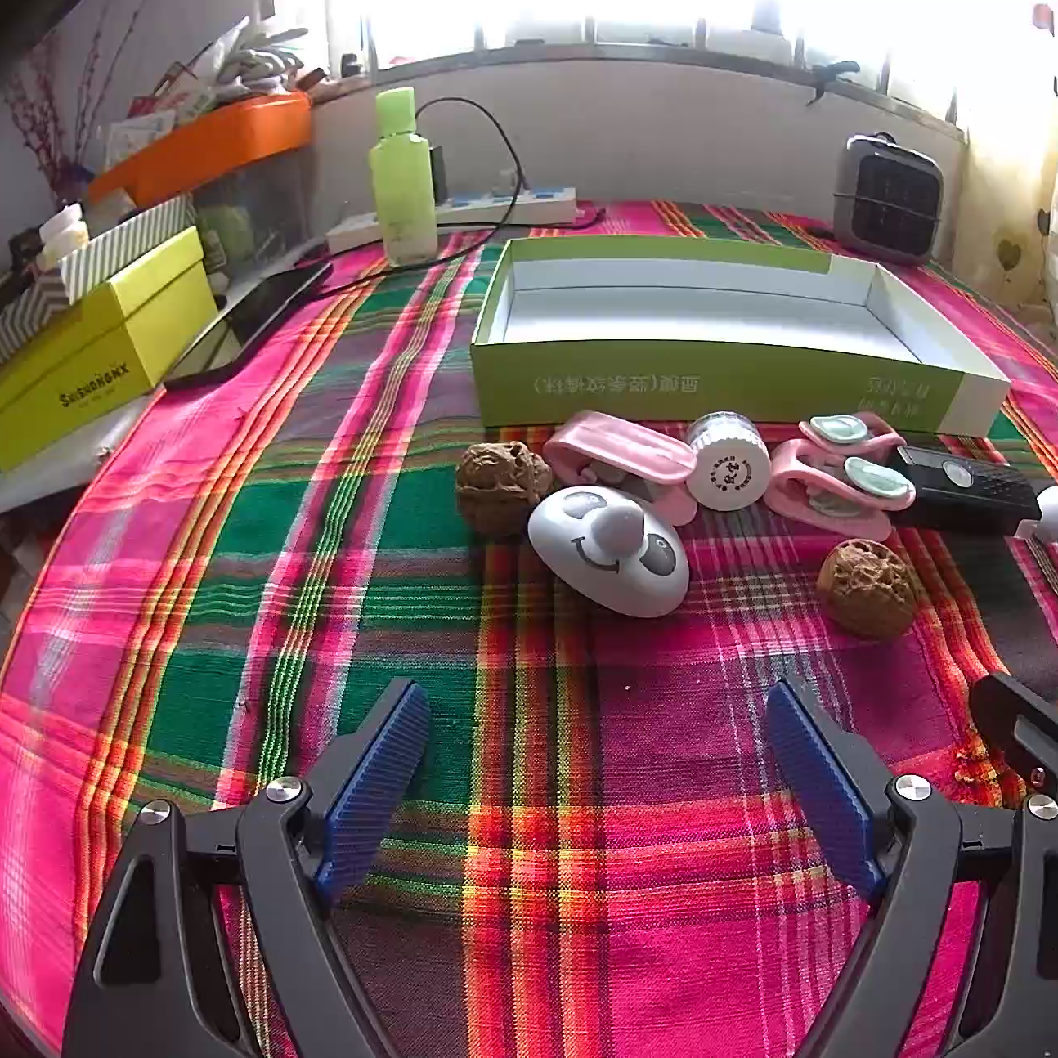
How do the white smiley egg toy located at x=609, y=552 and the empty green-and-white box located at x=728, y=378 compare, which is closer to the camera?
white smiley egg toy
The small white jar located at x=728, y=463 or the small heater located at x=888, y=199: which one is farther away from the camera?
small heater
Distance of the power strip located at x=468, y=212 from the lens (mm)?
386
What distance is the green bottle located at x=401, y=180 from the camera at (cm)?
28
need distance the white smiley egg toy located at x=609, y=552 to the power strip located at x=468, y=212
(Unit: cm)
43
